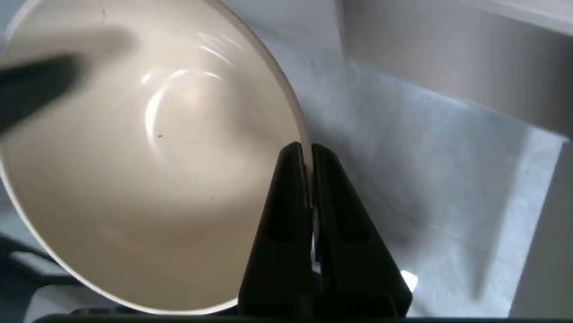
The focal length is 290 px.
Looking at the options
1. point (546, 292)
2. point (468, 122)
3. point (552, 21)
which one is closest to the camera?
point (552, 21)

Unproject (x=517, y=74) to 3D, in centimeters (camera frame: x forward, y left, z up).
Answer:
(47.7, -38.1, 14.1)

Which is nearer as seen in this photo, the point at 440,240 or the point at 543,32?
the point at 543,32

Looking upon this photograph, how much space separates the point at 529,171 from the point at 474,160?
10.3 cm

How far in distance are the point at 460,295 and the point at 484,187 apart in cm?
24.9

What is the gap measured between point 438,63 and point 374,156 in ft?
0.78

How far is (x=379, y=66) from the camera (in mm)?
539

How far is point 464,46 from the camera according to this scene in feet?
1.62

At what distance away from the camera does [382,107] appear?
2.178 feet

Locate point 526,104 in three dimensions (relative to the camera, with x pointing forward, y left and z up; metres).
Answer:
(0.480, -0.399, 0.091)

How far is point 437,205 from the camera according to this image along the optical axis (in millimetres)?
645

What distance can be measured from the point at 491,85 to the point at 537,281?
0.33m

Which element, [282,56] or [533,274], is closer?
[533,274]

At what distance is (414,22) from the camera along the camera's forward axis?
0.51m

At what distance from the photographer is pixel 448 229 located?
0.64 meters

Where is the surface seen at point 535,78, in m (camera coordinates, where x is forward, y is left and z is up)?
(0.470, -0.405, 0.132)

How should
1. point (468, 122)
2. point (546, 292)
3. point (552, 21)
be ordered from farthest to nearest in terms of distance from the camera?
point (468, 122), point (546, 292), point (552, 21)

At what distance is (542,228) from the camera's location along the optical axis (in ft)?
1.60

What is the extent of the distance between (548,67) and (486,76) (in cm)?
8.4

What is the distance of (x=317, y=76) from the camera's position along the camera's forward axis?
0.69 m

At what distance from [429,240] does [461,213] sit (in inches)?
3.56

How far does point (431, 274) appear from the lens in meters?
0.66

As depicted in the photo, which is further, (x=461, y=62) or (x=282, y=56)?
(x=282, y=56)
